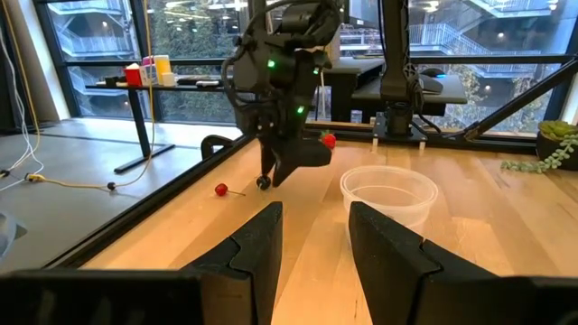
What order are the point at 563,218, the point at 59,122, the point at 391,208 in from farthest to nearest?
the point at 59,122 → the point at 563,218 → the point at 391,208

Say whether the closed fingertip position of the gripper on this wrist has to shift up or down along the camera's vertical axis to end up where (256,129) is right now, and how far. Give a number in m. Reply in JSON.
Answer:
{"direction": "up", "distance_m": 0.071}

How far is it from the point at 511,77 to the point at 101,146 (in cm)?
386.4

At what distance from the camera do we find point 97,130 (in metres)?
3.127

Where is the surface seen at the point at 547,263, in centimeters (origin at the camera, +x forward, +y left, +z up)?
(32.8, -29.0, -11.1)

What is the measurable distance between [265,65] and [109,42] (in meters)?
3.473

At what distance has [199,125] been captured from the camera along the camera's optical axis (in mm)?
3398

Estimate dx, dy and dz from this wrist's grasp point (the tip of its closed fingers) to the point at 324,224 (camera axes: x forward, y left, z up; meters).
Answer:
(0.301, -0.036, -0.063)

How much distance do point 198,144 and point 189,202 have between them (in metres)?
2.488

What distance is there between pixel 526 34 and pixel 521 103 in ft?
8.624

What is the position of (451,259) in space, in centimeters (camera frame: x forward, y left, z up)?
(6.4, -3.5, -2.1)

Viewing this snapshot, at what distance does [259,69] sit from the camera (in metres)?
0.362

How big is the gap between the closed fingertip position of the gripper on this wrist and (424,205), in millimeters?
223

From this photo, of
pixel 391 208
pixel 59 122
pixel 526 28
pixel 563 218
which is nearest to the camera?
pixel 391 208

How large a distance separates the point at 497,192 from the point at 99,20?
3.728m

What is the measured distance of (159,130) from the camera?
3.275 meters

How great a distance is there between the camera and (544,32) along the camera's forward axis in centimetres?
246.9

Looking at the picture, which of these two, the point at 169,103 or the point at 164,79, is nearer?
the point at 164,79

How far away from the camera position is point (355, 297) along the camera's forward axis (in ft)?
0.956

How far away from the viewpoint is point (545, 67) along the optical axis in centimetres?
255.9

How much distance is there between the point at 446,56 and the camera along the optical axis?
8.620 feet

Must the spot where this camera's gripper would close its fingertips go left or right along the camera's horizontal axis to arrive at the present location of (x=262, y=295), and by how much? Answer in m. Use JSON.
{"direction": "left", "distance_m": 0.017}

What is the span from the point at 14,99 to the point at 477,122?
3.459 meters

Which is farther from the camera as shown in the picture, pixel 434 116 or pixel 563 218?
pixel 434 116

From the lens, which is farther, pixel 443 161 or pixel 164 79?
pixel 164 79

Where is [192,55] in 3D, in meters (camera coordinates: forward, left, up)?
(3.081, 1.044, 1.165)

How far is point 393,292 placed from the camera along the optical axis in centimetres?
7.1
